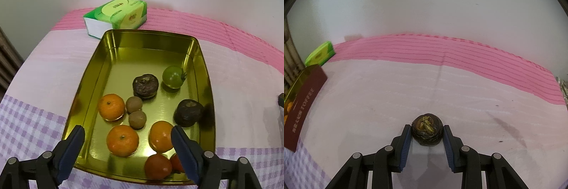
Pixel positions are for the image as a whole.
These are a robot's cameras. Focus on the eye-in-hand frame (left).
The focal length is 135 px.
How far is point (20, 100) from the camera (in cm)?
23.0
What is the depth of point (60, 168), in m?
0.062
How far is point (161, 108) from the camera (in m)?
0.200
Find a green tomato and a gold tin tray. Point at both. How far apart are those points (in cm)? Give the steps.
Green tomato: at (173, 76), depth ≈ 19.6 cm
Gold tin tray: at (205, 78), depth ≈ 17.6 cm
Difference across the image ≈ 4.6 cm
Depth difference = 19.6 − 17.6 = 2.0 cm
Distance = √(difference across the image² + depth difference²) = √(4.6² + 2.0²) = 5.0 cm
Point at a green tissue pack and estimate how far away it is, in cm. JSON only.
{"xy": [116, 15], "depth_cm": 24.6}
